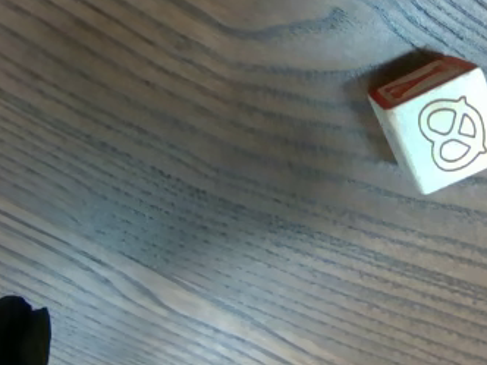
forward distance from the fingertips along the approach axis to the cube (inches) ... 2.4
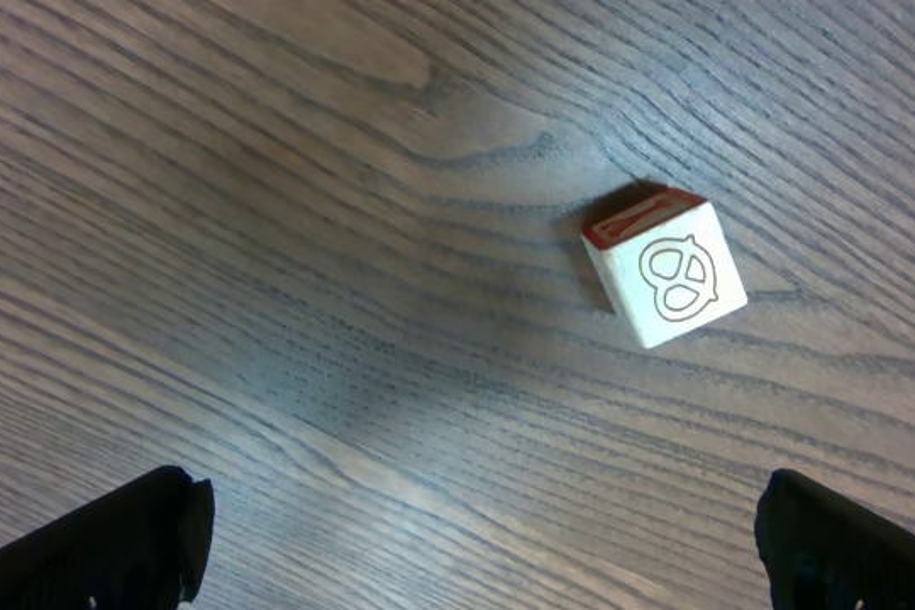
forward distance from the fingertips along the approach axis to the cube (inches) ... 2.4
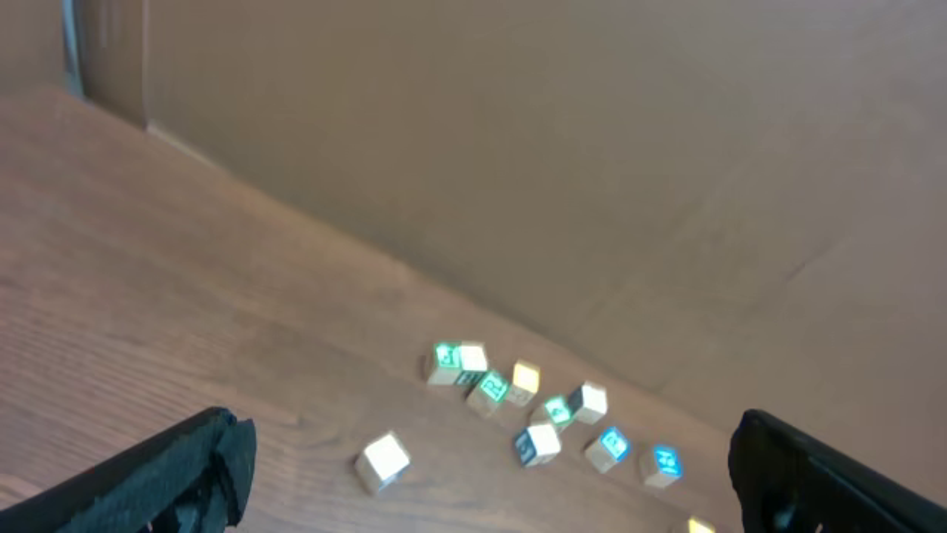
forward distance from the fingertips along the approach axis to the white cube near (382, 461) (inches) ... 8.5
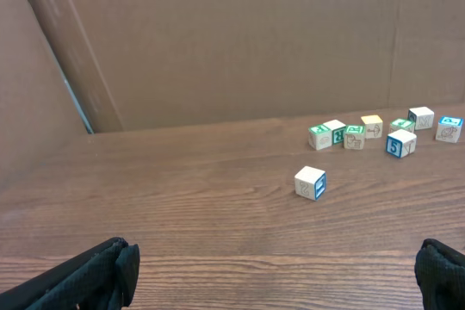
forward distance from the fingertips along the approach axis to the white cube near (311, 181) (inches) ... 9.2
